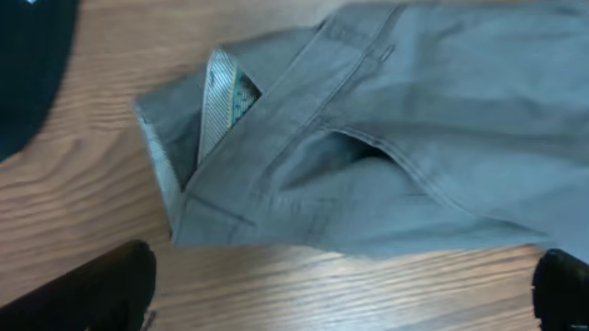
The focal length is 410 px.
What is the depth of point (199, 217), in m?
0.28
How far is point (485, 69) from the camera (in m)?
0.33
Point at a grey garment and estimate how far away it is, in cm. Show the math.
Location: (459, 125)
Edge pixels: (435, 249), (470, 2)
Apparent size = sqrt((470 - 435)^2 + (249 - 2)^2) = 249 px
Physical size: about 19.8 cm
Depth = focal length * physical size / apparent size = 410 * 19.8 / 249 = 32.6 cm
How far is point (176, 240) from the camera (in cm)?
28.9
